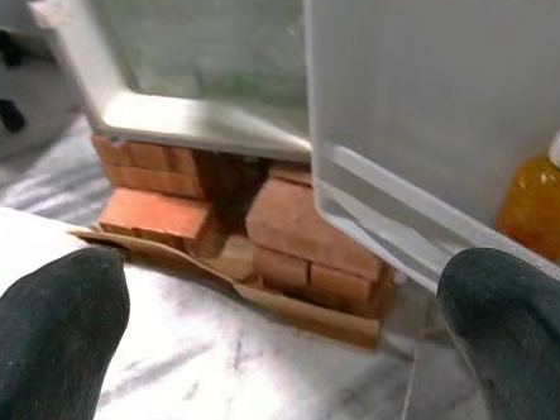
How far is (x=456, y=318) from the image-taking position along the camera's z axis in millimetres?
95

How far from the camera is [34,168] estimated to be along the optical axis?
45.74 inches

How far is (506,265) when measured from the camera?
0.091 meters

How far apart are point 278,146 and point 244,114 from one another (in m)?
0.089

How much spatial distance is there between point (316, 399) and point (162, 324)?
297mm

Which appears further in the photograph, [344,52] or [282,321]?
[282,321]

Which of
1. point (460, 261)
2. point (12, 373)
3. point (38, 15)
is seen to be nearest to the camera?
point (12, 373)

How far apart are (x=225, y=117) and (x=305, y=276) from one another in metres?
0.286

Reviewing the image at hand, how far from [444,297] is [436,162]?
41.0 cm

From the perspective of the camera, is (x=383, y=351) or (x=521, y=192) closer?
(x=521, y=192)

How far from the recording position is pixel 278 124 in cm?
81.3

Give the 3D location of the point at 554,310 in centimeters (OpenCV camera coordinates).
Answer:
(3.7, 1.4, 7.0)

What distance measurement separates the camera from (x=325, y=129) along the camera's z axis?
529mm

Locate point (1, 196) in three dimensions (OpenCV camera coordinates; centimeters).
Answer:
(-62.4, -3.0, 111.7)

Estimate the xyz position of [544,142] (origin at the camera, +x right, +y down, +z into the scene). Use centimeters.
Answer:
(20.0, -5.1, 40.0)

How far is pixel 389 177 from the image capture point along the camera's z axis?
499mm

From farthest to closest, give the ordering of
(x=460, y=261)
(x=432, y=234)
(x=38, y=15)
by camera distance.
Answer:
(x=38, y=15) > (x=432, y=234) > (x=460, y=261)

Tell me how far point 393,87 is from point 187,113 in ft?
1.476

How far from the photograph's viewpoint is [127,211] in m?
0.961

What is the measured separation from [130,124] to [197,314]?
343 mm

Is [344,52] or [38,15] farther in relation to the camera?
[38,15]

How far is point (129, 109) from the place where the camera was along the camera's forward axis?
34.24 inches

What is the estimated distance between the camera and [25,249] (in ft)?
3.317
